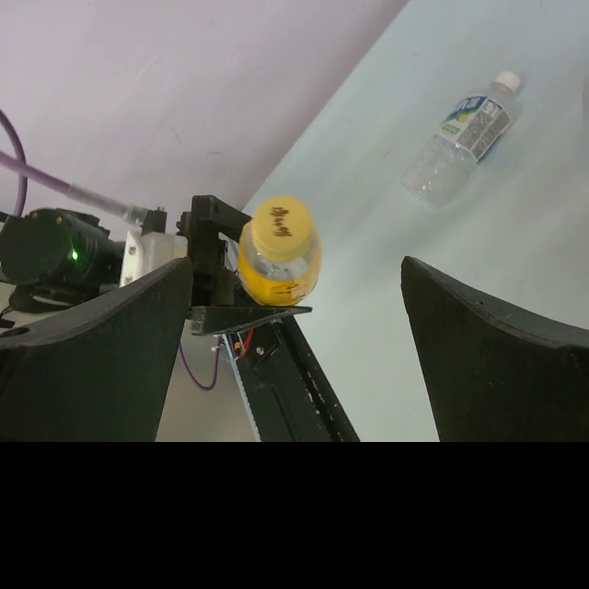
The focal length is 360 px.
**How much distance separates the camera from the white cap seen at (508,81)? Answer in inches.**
18.6 inches

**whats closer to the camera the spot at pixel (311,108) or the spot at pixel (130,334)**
the spot at pixel (130,334)

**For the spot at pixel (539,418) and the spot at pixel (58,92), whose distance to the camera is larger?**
the spot at pixel (58,92)

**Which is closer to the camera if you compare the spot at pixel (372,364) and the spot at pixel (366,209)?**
the spot at pixel (372,364)

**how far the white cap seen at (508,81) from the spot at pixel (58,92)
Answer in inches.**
28.6 inches

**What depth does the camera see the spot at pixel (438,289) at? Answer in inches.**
4.3 inches

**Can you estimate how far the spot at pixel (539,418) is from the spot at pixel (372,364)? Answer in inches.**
18.3 inches

